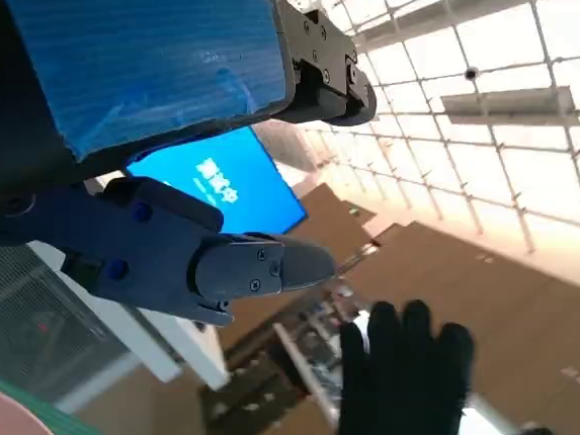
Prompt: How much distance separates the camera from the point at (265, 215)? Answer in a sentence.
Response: Its depth is about 123.8 centimetres.

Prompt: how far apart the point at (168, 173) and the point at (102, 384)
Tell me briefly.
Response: Roughly 62.9 centimetres in a straight line.

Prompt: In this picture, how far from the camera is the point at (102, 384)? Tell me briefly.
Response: 112.2 centimetres or so.

